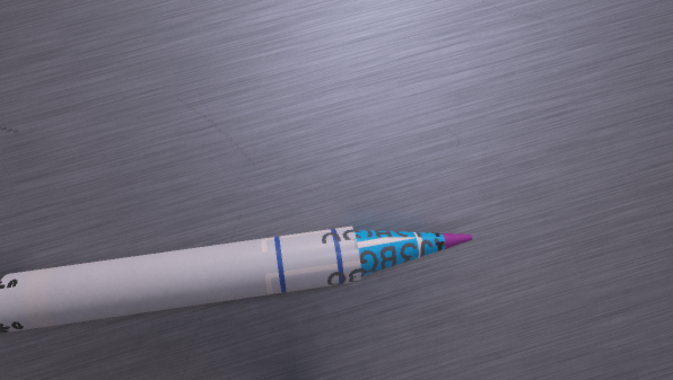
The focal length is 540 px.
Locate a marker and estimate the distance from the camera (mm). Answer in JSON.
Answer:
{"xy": [180, 279], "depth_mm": 109}

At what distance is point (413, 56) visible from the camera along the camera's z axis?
125 mm

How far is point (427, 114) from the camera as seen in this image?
0.413ft

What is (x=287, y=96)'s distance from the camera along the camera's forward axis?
122 mm

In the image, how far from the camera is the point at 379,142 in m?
0.125

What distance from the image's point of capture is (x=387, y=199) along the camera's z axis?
126 mm

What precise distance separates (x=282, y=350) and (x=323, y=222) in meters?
0.031

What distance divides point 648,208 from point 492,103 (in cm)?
4.5

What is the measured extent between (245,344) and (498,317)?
2.32 inches

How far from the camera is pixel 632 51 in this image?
0.430 ft

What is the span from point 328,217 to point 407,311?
0.029 m

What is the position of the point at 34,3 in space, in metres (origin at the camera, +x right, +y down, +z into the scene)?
(-0.068, -0.042, 0.114)

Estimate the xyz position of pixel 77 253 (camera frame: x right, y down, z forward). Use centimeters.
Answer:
(-5.8, 1.4, 11.8)

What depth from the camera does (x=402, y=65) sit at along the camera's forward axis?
12.5cm

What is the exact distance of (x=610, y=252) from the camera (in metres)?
0.133
